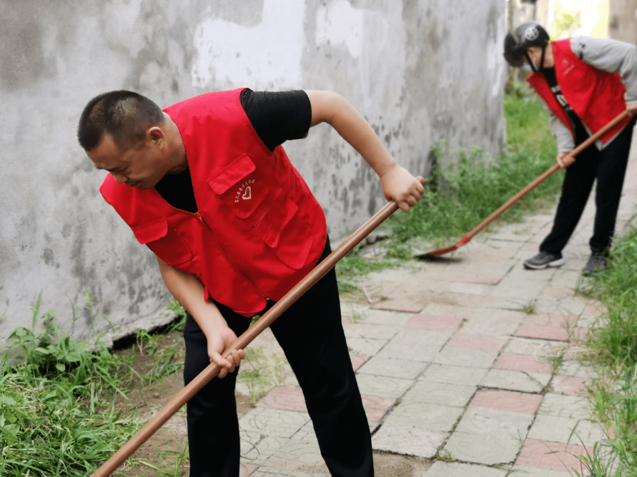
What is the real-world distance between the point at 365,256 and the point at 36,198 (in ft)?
9.60

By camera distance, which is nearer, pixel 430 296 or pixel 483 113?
pixel 430 296

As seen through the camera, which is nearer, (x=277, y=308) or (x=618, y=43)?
(x=277, y=308)

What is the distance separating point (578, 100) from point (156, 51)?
9.32ft

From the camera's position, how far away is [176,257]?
238 cm

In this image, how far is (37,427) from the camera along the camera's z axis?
9.50ft

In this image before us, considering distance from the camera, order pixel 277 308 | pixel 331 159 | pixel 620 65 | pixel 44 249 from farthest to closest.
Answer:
pixel 331 159 → pixel 620 65 → pixel 44 249 → pixel 277 308

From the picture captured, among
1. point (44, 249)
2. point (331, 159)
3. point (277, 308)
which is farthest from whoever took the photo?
point (331, 159)

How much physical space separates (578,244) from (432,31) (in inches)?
93.8

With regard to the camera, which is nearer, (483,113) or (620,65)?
(620,65)

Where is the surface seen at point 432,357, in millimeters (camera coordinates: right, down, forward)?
(619, 648, 4044)

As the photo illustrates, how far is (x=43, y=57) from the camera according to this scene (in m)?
3.51

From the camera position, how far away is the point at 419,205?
659 cm

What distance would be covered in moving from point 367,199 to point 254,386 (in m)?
2.86

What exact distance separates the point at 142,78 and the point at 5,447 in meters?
2.12

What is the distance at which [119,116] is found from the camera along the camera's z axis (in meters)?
2.03

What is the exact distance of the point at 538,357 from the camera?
395 cm

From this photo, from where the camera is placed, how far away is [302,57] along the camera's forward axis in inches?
207

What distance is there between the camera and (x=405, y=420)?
3333mm

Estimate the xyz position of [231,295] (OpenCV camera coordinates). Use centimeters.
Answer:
(-28, 18, 238)

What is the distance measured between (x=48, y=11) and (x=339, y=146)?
2727 mm

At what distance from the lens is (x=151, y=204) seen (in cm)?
226

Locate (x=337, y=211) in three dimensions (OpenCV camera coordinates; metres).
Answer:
(0.15, -0.22, 5.86)
